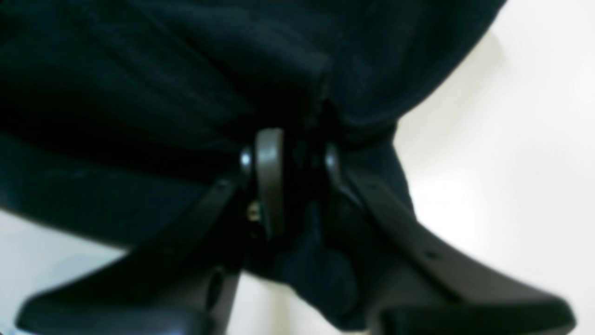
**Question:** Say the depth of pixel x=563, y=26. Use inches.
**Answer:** 5.0 in

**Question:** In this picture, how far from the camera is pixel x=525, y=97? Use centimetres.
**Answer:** 12.7 cm

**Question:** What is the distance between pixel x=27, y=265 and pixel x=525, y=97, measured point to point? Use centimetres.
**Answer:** 25.4 cm

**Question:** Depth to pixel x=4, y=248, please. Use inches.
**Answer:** 4.5 in

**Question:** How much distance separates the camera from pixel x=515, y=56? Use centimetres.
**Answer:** 12.7 cm

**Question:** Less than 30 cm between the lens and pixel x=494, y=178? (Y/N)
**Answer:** Y

